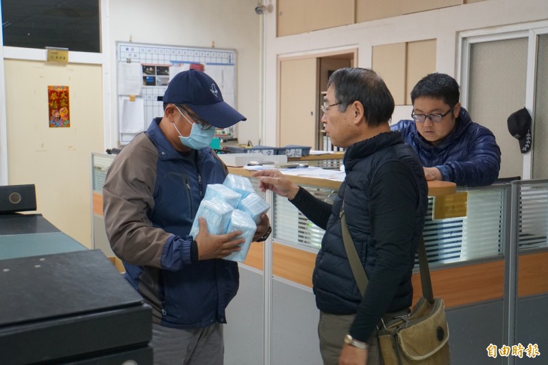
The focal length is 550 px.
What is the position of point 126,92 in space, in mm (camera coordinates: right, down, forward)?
(-1535, -940, 5711)

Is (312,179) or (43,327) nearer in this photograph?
(43,327)

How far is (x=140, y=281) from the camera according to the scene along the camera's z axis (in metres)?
1.54

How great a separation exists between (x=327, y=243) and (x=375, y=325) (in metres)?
0.26

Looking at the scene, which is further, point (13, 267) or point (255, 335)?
point (255, 335)

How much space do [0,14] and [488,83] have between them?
170 inches

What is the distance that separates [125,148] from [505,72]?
11.8 feet

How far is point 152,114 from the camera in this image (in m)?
5.90

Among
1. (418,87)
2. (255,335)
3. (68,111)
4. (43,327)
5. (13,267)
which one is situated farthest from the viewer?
(68,111)

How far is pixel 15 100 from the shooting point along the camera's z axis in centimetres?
515

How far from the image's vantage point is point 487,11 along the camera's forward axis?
4.22 metres

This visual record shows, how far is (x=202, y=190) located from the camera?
64.2 inches

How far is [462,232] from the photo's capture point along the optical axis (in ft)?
7.34

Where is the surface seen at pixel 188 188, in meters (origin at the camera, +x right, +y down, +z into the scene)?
(-0.25, 0.02, 1.58)

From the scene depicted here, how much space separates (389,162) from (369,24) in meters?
4.12

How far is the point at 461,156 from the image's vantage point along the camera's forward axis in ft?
7.08

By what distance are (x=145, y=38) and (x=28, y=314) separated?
225 inches

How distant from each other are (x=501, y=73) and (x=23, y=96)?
4238 millimetres

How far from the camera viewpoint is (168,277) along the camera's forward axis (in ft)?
5.04

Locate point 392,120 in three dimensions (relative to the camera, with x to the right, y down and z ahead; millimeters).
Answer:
(1092, -567, 5047)

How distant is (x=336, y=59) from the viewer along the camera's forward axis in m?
6.00

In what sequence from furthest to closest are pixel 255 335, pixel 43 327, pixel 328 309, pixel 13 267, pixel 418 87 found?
pixel 255 335, pixel 418 87, pixel 328 309, pixel 13 267, pixel 43 327

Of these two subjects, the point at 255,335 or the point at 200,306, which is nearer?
the point at 200,306
